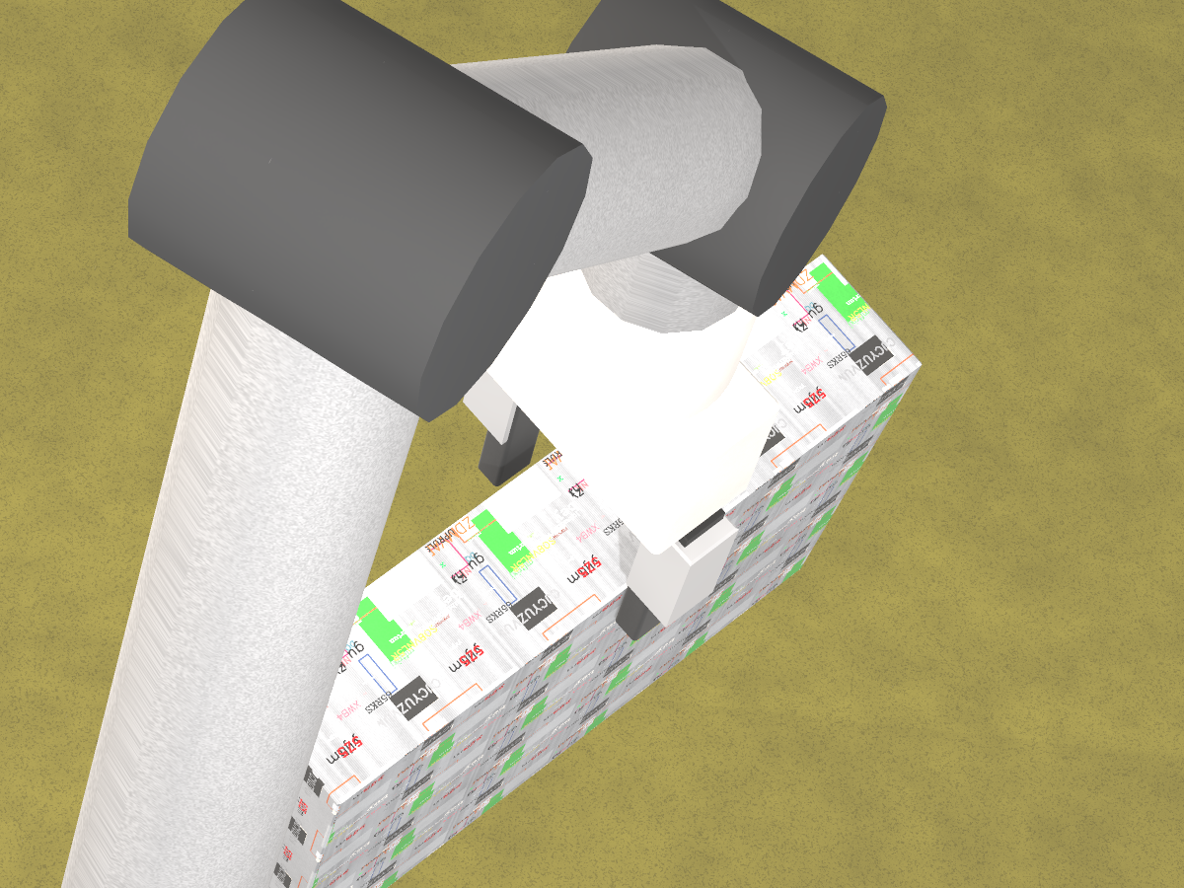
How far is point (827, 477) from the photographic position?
4.733ft

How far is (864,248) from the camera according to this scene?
324.1 centimetres

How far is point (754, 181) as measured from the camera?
3.522 feet

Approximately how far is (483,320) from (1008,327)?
2.375 m

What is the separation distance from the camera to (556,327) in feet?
3.913

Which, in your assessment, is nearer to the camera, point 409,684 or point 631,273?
point 631,273

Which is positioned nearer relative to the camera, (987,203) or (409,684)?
(409,684)

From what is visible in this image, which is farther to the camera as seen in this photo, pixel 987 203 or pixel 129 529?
pixel 987 203

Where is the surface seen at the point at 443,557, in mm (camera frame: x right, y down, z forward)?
(-52, 40, 1329)

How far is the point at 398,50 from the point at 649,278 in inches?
10.92

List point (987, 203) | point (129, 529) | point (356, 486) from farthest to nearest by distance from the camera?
point (987, 203) > point (129, 529) > point (356, 486)

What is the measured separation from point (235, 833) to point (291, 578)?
0.367ft

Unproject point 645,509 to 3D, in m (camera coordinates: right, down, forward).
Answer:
(0.018, 0.021, 1.246)

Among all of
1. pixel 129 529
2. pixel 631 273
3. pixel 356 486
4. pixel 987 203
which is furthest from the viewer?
pixel 987 203

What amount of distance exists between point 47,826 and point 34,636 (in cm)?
16.5

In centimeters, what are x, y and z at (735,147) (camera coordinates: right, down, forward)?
(4.0, -8.2, 105.2)

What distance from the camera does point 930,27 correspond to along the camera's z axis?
135.48 inches

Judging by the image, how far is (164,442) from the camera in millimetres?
2929

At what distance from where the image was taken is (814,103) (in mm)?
1080

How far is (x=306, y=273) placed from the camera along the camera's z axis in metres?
0.854

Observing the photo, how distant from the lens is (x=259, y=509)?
0.924m

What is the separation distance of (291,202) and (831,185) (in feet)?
0.944

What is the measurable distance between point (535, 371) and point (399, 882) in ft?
4.961
